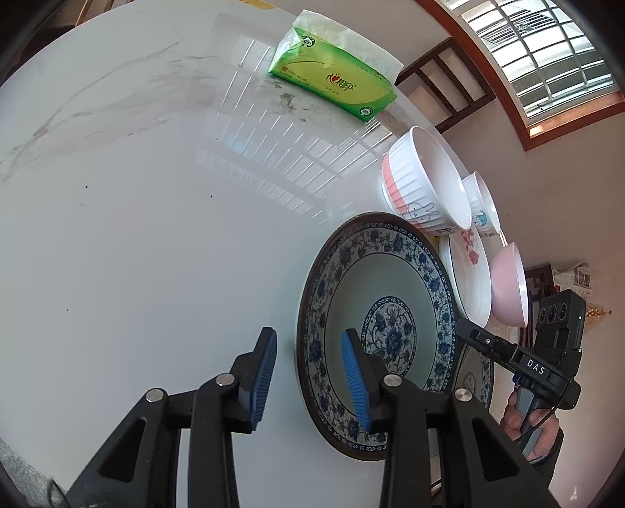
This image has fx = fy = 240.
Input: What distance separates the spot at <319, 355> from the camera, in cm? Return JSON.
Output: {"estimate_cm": 13.6}
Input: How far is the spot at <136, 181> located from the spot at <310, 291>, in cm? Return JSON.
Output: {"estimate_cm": 12.3}
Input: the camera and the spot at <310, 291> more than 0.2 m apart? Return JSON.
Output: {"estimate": false}
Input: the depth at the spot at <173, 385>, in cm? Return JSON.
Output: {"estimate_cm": 9.9}
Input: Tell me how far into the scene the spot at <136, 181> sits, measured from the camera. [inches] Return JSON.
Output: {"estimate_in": 4.2}
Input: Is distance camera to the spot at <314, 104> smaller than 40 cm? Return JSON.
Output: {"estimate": true}
